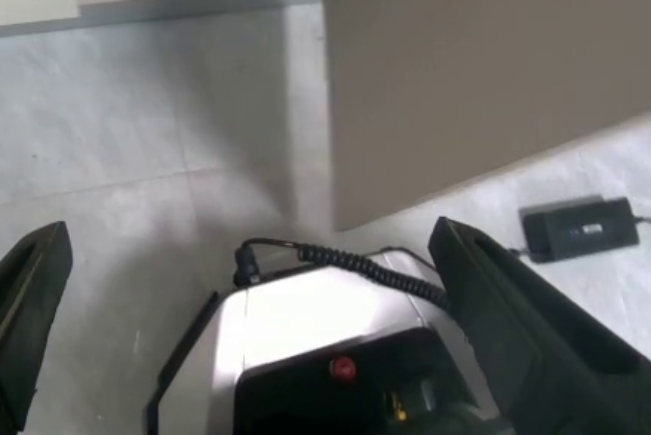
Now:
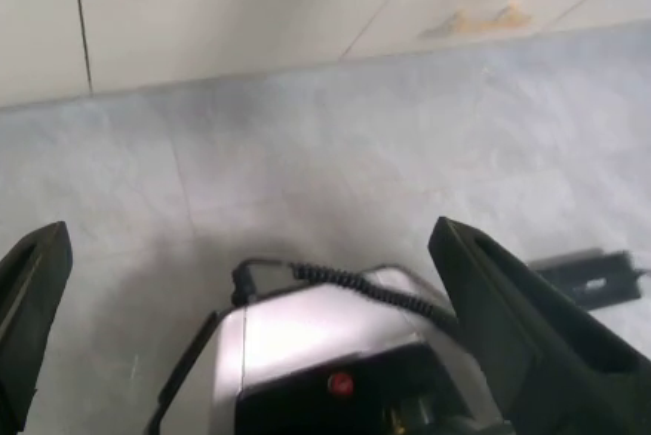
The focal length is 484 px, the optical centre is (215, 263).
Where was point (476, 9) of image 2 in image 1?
out of view
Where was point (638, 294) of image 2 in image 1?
[635, 241]
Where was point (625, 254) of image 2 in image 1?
[623, 201]
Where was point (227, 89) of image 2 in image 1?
[223, 20]
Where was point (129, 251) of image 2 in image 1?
[120, 182]
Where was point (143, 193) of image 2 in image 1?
[134, 124]
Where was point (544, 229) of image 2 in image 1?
[544, 174]
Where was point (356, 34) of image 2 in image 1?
out of view
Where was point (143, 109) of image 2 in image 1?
[135, 38]
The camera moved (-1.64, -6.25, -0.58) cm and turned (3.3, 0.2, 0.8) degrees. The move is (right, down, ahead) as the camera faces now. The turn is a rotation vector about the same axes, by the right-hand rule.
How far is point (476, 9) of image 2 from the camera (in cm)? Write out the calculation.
Match in image 1: out of view, so can't triangulate
Estimated depth ≈ 75.2 cm
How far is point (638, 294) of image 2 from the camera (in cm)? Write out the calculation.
Match in image 1: (635, 241)
Lens distortion: too large to triangulate
Estimated depth ≈ 90.5 cm
